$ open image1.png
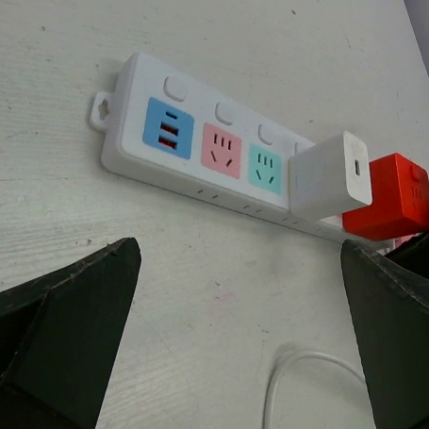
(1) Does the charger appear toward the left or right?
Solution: Right
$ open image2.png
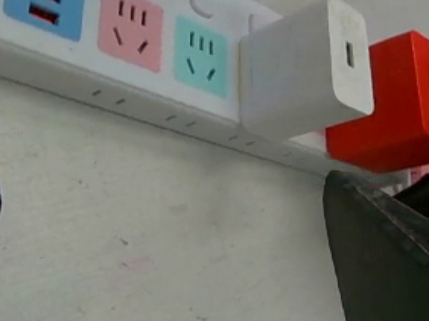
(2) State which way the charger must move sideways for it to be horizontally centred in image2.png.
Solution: Left
